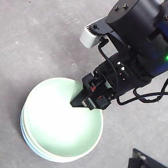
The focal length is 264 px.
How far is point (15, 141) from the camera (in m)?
0.485
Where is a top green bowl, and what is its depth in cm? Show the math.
Position in the image: (61, 119)
Edge pixels: (34, 87), (85, 155)
Apparent size = √((85 − 34)² + (155 − 87)²) = 85 px
Actual size ≈ 14.7 cm
Distance = focal length × actual size ÷ apparent size = 264 × 14.7 ÷ 85 = 45.7 cm
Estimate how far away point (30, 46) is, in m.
0.585
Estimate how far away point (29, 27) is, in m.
0.607
